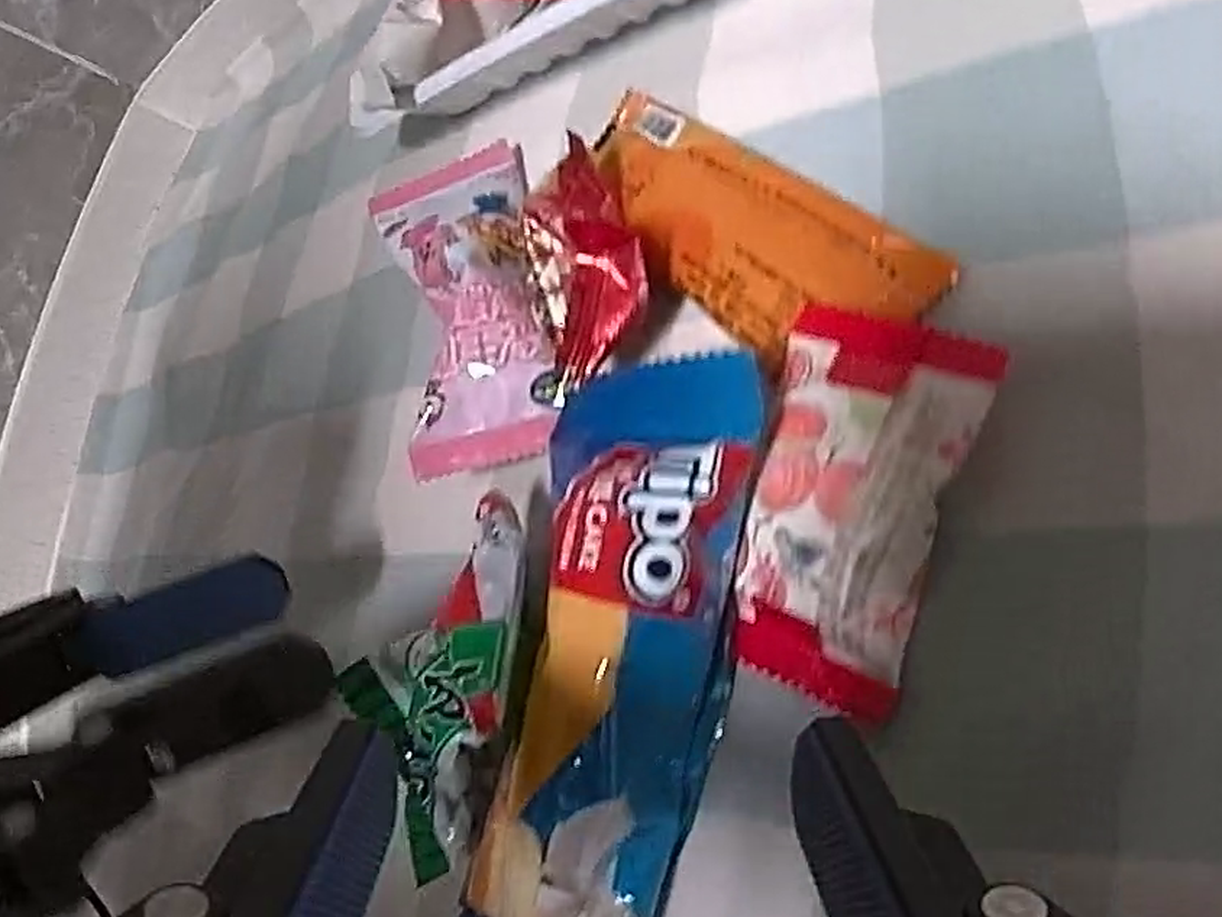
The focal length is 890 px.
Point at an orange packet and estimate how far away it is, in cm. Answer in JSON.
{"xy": [744, 235], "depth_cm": 18.1}
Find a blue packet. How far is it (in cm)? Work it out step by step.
Position in the image: (656, 451)
Opposite edges: (531, 684), (720, 727)
Size in pixels = sqrt((720 - 531)**2 + (727 - 684)**2) = 194 px
Physical size ~ 3.6 cm
Distance from the camera = focal length * physical size / size in pixels = 890 * 3.6 / 194 = 16.5 cm
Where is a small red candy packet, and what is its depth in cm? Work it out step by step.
Position in the image: (881, 404)
Opposite edges: (788, 683), (907, 324)
Size in pixels = sqrt((907 - 788)**2 + (683 - 324)**2) = 378 px
Physical size ~ 6.7 cm
Distance from the camera = focal length * physical size / size in pixels = 890 * 6.7 / 378 = 15.8 cm
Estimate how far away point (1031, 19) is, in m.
0.154
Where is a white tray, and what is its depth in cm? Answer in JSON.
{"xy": [624, 6], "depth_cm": 23.0}
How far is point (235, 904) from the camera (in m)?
0.077
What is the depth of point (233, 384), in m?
0.366
